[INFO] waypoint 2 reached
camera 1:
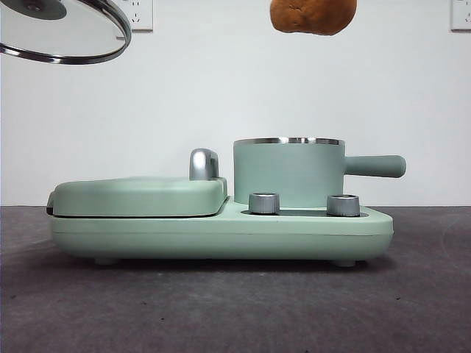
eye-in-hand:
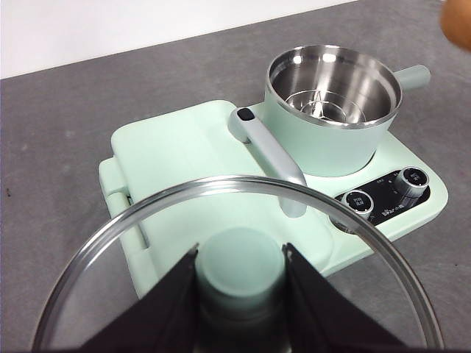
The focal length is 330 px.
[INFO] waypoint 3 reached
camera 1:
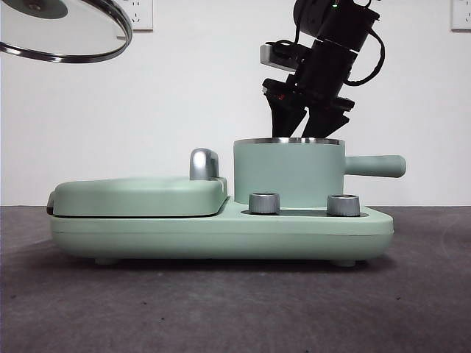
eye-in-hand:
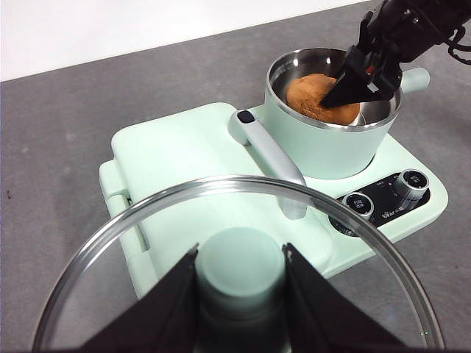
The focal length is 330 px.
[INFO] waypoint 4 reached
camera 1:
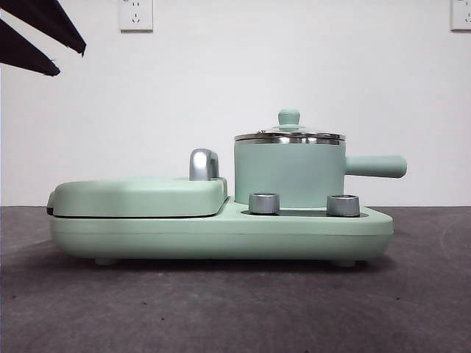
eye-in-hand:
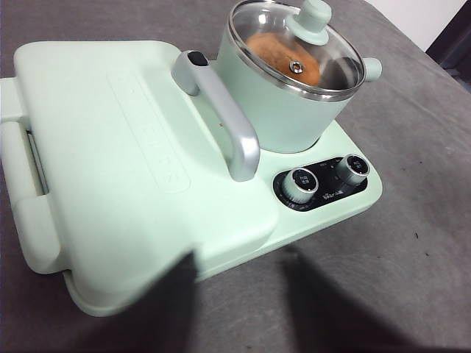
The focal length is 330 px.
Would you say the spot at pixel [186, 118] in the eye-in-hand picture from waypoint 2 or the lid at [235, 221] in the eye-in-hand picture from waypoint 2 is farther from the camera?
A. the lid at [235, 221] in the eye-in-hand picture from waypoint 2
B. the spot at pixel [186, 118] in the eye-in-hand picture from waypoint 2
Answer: B. the spot at pixel [186, 118] in the eye-in-hand picture from waypoint 2
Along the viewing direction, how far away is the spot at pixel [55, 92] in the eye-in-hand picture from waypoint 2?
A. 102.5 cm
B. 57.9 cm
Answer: B. 57.9 cm
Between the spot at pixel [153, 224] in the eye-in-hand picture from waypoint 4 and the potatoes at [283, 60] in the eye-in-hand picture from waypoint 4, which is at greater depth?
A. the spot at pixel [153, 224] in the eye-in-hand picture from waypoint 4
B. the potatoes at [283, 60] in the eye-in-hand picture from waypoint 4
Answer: B. the potatoes at [283, 60] in the eye-in-hand picture from waypoint 4
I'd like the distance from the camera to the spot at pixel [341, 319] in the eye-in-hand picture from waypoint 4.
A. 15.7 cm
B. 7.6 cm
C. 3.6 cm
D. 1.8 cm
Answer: B. 7.6 cm
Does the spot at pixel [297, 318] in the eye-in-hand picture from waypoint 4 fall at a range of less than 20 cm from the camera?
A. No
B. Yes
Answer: B. Yes
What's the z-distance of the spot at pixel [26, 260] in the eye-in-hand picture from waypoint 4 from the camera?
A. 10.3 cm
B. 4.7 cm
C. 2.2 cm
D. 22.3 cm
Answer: D. 22.3 cm
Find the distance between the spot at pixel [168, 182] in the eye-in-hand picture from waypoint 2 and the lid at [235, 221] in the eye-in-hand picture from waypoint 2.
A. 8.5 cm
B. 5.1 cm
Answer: A. 8.5 cm
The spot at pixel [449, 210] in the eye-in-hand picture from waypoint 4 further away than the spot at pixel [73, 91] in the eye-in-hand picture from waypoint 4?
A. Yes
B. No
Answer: A. Yes
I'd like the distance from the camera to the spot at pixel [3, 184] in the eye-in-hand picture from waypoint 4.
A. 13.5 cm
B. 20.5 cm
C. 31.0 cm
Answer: C. 31.0 cm
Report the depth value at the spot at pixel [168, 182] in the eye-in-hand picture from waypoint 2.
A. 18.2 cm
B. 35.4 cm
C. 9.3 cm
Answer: B. 35.4 cm
